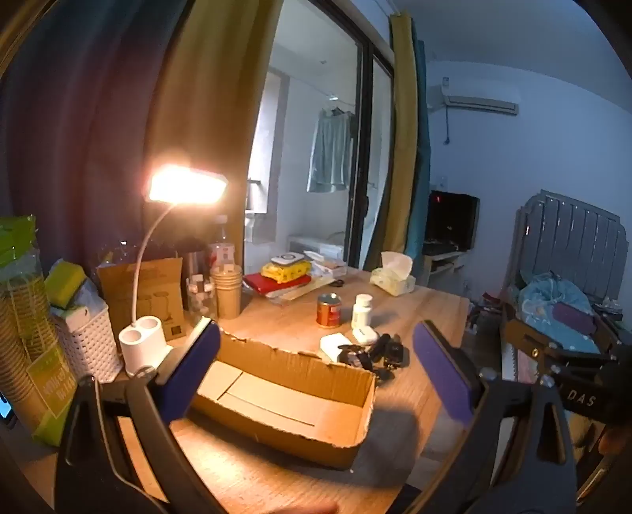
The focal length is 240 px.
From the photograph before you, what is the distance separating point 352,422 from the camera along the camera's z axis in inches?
10.64

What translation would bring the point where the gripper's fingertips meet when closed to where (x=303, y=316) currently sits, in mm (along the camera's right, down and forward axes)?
(-24, 114, 436)

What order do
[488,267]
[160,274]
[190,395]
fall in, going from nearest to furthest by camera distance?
[190,395] < [160,274] < [488,267]

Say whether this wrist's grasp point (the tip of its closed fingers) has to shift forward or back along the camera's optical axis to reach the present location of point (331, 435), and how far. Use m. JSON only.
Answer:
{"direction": "forward", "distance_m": 0.115}

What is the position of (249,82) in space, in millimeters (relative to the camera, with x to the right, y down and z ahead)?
(-164, -436, 487)

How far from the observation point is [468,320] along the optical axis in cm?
186.0

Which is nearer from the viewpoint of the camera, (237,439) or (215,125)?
(237,439)

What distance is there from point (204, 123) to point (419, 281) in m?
1.388

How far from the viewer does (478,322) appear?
1.769 m

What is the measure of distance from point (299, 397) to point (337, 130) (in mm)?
2153

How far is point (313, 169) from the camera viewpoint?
2139 millimetres

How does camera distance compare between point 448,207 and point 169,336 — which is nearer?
point 169,336

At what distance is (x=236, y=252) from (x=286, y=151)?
212.0 centimetres

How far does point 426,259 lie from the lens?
4.446ft

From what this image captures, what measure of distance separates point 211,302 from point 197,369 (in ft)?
1.367

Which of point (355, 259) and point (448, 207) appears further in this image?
point (448, 207)

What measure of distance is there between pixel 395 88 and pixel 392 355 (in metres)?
1.533

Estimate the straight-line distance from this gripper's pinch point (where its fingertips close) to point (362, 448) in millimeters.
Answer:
234

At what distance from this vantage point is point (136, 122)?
1.136 ft

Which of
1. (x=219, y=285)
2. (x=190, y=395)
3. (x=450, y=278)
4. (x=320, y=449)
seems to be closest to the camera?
(x=190, y=395)

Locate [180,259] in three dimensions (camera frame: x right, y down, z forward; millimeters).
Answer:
(-231, 9, 375)

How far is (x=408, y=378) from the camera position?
1.174 ft

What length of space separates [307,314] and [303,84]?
165.1 centimetres

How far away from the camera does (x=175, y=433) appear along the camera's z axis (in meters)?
0.204

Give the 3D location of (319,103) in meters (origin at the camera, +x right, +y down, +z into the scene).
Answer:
(0.050, -1.276, 1.764)

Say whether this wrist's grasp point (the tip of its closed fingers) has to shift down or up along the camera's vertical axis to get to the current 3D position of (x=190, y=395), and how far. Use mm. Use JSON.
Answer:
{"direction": "down", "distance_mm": 19}

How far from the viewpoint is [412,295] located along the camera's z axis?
709mm
